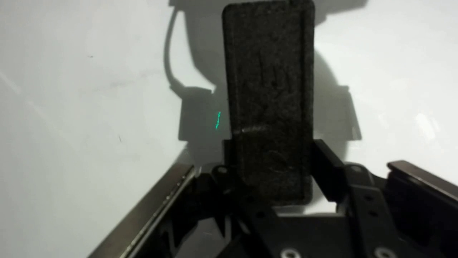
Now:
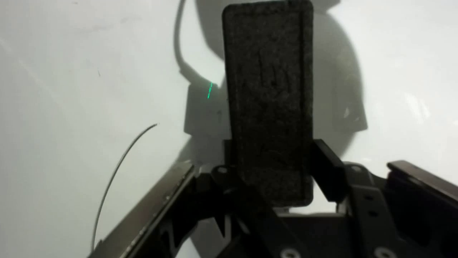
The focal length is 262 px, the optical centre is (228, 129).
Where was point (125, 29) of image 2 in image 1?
[145, 83]
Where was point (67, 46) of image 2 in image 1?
[82, 105]
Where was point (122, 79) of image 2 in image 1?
[144, 141]
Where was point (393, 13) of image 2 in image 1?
[436, 58]
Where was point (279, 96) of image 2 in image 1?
moved
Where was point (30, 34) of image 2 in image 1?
[41, 92]
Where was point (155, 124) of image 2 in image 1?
hidden
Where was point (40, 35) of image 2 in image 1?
[52, 94]
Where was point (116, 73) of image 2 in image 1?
[137, 135]
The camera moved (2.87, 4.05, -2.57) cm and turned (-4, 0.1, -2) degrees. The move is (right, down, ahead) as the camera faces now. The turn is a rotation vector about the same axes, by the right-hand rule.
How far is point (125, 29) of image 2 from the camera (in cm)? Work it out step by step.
In image 1: (145, 83)
Lens distortion: small
With the camera's turn undone = (145, 83) rotated by (4, -0.1, 2) degrees = (145, 61)
Parallax in y = 61 - 29 = 32 px
Pixels from centre = 61 - 129 = -68 px
Depth = (focal length * move down - pixels from centre * move ahead) / parallax = (262 * 4.05 - (-68) * (-2.57)) / 32 = (1061.1 - 174.76) / 32 = 886.34 / 32 = 27.7 cm
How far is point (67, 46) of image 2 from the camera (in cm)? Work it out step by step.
In image 1: (82, 105)
Lens distortion: small
With the camera's turn undone = (82, 105) rotated by (4, -0.1, 2) degrees = (81, 81)
Parallax in y = 81 - 46 = 35 px
Pixels from centre = 81 - 129 = -48 px
Depth = (focal length * move down - pixels from centre * move ahead) / parallax = (262 * 4.05 - (-48) * (-2.57)) / 35 = (1061.1 - 123.36) / 35 = 937.74 / 35 = 26.8 cm
